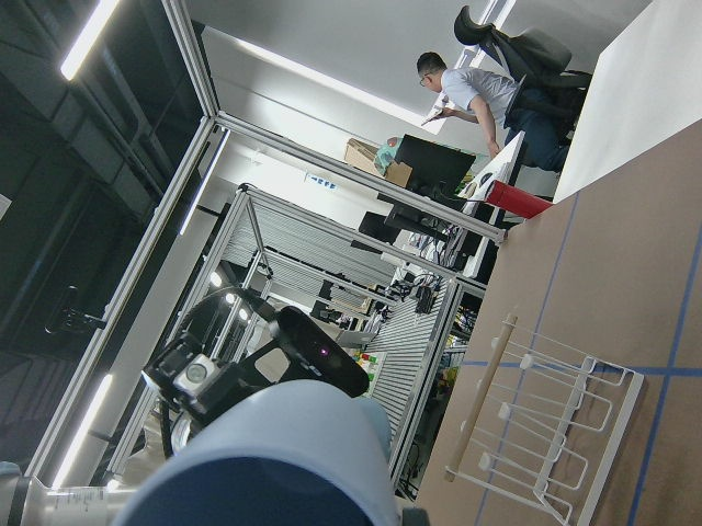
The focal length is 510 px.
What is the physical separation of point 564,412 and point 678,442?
0.254 m

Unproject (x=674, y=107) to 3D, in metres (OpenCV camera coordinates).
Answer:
(0.673, -0.320, 1.051)

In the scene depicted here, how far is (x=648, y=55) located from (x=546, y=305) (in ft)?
2.399

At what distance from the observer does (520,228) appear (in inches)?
54.87

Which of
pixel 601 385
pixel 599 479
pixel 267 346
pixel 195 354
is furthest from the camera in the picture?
pixel 601 385

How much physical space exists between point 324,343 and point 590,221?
0.789 m

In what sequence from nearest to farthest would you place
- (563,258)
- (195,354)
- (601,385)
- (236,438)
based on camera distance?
(236,438), (195,354), (601,385), (563,258)

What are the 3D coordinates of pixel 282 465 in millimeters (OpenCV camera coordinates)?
(-26, 79, 195)

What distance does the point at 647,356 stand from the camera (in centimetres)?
67.4

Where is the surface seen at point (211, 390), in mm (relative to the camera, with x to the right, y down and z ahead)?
(-77, 71, 277)

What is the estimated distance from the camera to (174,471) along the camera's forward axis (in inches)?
4.59

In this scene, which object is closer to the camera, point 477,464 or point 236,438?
point 236,438

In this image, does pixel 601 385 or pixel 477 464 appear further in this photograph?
pixel 477 464

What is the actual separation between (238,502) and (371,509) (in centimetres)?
7.8

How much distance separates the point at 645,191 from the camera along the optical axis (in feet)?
2.762

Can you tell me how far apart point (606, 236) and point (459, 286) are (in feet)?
3.748

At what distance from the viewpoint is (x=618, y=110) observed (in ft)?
4.301

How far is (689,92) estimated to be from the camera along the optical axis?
1.016 m

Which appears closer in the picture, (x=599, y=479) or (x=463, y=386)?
(x=599, y=479)

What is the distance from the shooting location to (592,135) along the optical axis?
1404 millimetres

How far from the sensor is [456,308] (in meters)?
2.026

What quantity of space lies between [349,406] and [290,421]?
3.7cm

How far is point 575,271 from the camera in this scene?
97.6 cm
